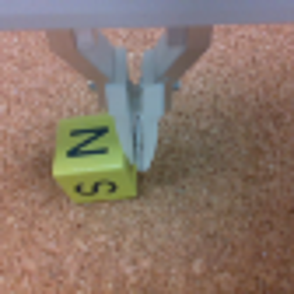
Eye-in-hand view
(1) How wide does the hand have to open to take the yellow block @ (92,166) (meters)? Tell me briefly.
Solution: The yellow block @ (92,166) is approximately 0.035 meters in width.
